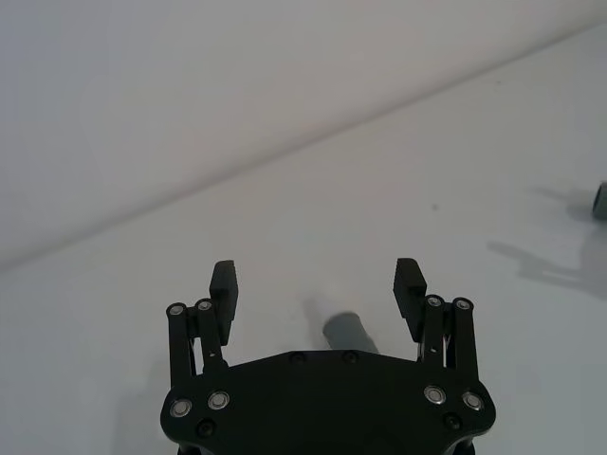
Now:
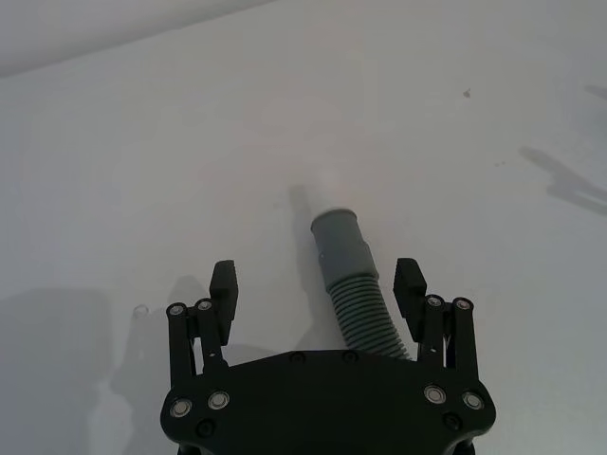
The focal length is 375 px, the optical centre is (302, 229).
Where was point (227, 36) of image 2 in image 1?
[236, 191]
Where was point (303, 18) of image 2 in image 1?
[293, 169]
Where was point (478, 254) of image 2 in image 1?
hidden
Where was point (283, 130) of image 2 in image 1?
[287, 255]
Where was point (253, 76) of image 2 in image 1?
[259, 217]
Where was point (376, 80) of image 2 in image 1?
[356, 206]
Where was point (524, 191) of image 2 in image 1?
[493, 276]
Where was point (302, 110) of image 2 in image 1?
[300, 238]
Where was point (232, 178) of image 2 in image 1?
[251, 298]
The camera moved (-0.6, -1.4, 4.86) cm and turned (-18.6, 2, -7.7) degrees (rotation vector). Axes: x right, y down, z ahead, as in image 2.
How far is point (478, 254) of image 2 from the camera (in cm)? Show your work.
Same point in image 1: hidden, so can't triangulate
Depth: about 20.2 cm
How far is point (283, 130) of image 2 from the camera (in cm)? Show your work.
Same point in image 1: (287, 255)
Lens distortion: small
With the camera's turn undone = (287, 255) rotated by (18.6, -2, 7.7) degrees = (278, 128)
Parallax in x = 278 - 283 = -5 px, too small to triangulate
Depth: about 23.2 cm
